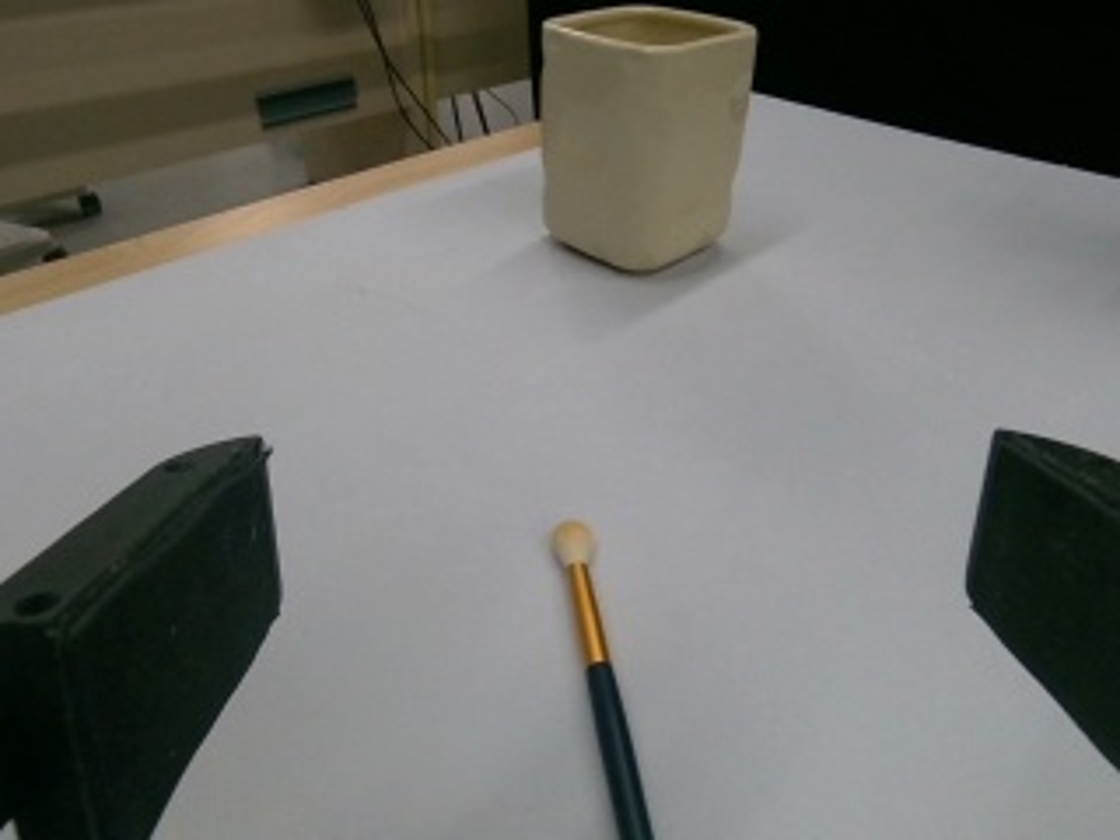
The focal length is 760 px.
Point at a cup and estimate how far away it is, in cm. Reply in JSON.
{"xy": [649, 64], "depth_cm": 31.7}
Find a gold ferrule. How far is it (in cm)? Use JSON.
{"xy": [586, 607], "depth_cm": 21.3}
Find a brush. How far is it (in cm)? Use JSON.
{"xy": [572, 533], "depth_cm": 23.4}
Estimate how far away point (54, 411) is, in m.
0.292
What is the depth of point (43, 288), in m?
0.412
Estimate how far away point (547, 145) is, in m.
0.375
